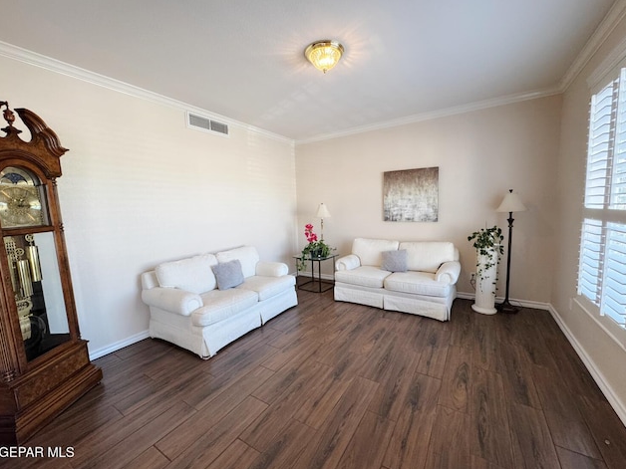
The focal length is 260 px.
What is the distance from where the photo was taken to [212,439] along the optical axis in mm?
1629

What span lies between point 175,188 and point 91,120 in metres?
0.98

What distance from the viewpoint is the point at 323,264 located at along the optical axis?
5072mm

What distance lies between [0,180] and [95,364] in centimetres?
167

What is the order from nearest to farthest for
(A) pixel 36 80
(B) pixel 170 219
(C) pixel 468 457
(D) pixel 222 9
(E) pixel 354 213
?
(C) pixel 468 457
(D) pixel 222 9
(A) pixel 36 80
(B) pixel 170 219
(E) pixel 354 213

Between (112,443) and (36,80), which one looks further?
(36,80)

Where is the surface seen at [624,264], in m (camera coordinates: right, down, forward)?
(2.03, 0.19, 1.69)

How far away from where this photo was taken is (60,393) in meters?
1.91

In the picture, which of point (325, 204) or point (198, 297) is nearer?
point (198, 297)

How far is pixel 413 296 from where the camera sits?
3.26 meters

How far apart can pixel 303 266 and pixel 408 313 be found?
6.36ft

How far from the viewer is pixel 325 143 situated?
480 cm

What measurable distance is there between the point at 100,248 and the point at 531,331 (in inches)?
179

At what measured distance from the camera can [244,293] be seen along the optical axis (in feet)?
9.61

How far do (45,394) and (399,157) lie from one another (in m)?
4.59

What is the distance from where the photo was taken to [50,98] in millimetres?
2293

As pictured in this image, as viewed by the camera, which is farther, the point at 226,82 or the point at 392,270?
the point at 392,270

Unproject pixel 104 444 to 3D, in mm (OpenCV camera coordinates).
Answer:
(-1283, 1293, 1620)

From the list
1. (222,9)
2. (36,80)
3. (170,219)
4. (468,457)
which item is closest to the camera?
(468,457)

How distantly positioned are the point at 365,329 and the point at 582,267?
6.88 feet

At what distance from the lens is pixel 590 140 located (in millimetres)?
2253

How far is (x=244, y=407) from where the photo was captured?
1878 millimetres

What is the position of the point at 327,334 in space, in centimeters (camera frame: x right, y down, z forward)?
(16, 111, 290)
